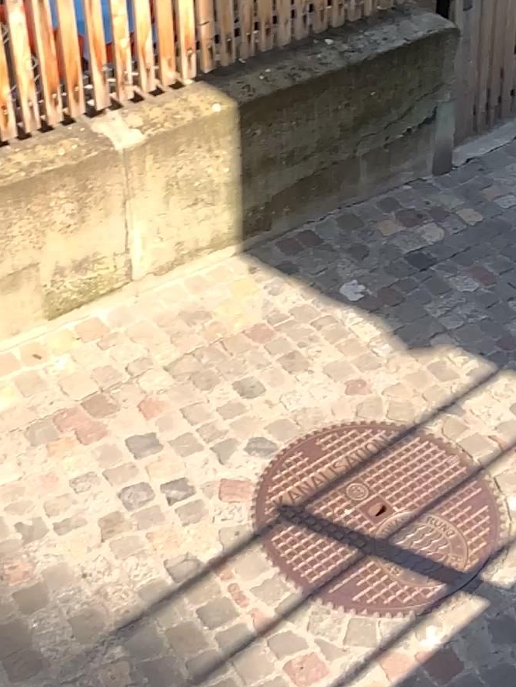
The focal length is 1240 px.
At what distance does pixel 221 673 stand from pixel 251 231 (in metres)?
1.84

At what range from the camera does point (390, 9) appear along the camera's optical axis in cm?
445

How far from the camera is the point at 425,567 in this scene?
138 inches

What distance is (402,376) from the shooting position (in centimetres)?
411

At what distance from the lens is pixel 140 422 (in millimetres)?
3930

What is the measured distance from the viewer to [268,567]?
11.4 ft

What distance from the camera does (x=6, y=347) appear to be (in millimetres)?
4137

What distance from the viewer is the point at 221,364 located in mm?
4138

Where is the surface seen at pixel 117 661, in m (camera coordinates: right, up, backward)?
(-0.35, -0.80, -3.27)

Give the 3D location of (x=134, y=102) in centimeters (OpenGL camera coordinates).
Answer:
(-40, 77, -396)

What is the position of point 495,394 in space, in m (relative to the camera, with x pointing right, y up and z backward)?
(0.77, -0.16, -4.04)

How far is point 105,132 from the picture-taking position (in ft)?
12.8

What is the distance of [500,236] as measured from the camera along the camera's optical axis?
186 inches
